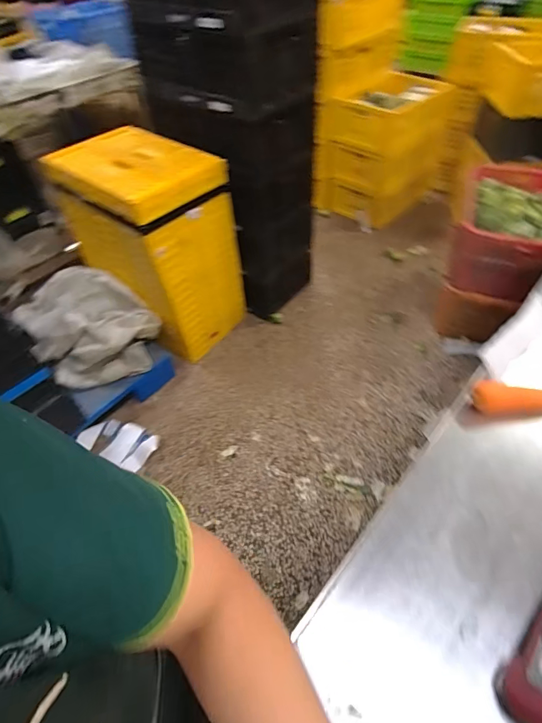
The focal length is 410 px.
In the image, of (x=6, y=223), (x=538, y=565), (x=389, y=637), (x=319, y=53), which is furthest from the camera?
(x=6, y=223)

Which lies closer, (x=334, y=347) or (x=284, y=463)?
(x=284, y=463)

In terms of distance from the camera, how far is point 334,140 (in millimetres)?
2371

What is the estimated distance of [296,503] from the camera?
57.18 inches

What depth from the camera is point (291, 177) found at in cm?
162.7

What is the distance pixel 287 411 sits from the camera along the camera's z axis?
1686mm

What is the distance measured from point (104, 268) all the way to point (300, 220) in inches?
32.89

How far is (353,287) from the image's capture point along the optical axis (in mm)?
2175

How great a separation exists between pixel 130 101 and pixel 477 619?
2.612m

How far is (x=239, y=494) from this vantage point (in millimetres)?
1482

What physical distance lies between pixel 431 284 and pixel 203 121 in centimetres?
133.9

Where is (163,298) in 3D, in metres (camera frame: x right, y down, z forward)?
(-0.429, -0.252, 1.651)

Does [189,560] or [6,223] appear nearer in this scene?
[189,560]

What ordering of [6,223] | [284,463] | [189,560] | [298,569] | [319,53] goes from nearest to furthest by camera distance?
[189,560]
[298,569]
[284,463]
[319,53]
[6,223]

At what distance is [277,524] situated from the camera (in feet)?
4.627

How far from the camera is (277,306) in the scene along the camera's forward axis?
1.975m

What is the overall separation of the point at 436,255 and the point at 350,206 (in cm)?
60.0

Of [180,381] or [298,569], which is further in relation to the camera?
[180,381]

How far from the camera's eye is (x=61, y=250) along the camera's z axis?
7.216 feet

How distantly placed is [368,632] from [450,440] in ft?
1.031

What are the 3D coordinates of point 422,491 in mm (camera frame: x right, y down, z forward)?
(224, 192, 611)

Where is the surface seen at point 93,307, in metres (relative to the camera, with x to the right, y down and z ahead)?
(-0.742, -0.224, 1.725)

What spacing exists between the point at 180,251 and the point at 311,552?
113.0 cm
